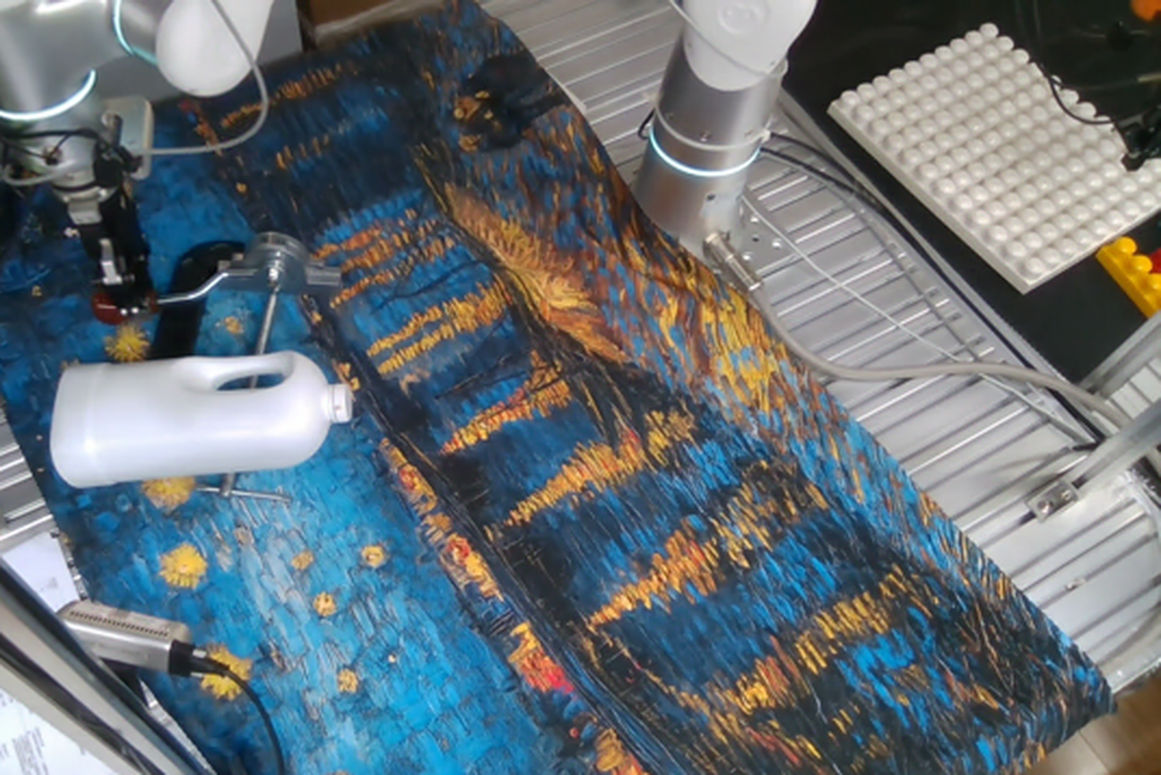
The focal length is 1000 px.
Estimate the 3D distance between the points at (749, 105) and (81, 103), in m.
0.647
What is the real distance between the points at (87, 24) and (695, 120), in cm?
59.5
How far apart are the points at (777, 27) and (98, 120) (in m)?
0.633
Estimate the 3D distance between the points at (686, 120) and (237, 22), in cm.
47.8
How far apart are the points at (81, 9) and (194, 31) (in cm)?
10.5
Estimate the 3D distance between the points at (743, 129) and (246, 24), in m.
0.519
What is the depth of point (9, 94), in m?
0.861
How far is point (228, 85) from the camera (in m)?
0.868
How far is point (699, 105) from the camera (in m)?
1.029
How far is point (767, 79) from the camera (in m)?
0.991
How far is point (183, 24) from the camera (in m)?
0.804
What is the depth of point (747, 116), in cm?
103.1
